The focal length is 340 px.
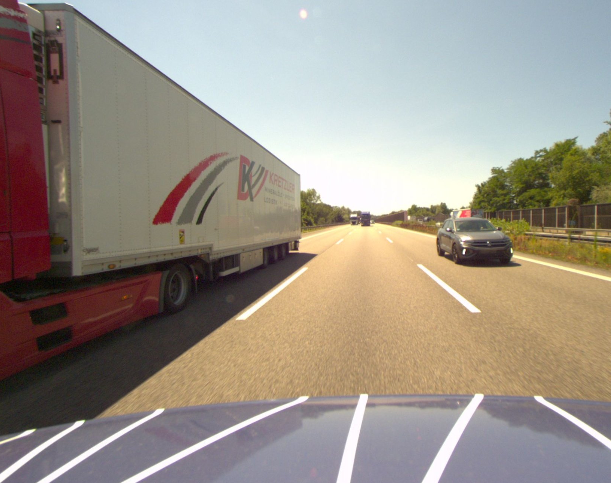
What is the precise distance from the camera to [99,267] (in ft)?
15.4

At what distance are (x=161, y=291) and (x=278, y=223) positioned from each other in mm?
7343

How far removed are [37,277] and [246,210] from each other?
598 cm

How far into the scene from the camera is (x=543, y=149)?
191ft

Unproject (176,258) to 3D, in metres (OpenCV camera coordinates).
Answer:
(-2.09, 0.27, 6.26)

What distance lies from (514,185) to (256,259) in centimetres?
6681

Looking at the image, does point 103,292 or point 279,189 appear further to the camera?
point 279,189

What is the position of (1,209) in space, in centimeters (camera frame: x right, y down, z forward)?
(-269, -30, 364)

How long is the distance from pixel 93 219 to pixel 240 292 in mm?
4444

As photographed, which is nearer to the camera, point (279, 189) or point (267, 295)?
point (267, 295)

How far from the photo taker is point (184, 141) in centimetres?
657

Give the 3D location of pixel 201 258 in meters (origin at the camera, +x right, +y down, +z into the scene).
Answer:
(-1.97, 0.31, 7.29)

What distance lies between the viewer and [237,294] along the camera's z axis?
28.1 ft

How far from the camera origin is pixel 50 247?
4.12 meters

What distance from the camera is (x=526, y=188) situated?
192 ft

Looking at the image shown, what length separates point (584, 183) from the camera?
45.0 m

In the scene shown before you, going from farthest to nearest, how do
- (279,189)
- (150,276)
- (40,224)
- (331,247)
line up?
1. (331,247)
2. (279,189)
3. (150,276)
4. (40,224)

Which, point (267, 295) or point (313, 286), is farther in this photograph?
point (313, 286)

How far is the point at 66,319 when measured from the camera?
15.5 ft

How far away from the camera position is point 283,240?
13.8 metres

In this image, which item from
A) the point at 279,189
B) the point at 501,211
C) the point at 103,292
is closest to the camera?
the point at 103,292

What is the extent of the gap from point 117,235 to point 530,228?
60.6ft

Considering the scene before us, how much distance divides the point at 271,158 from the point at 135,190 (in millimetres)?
7313
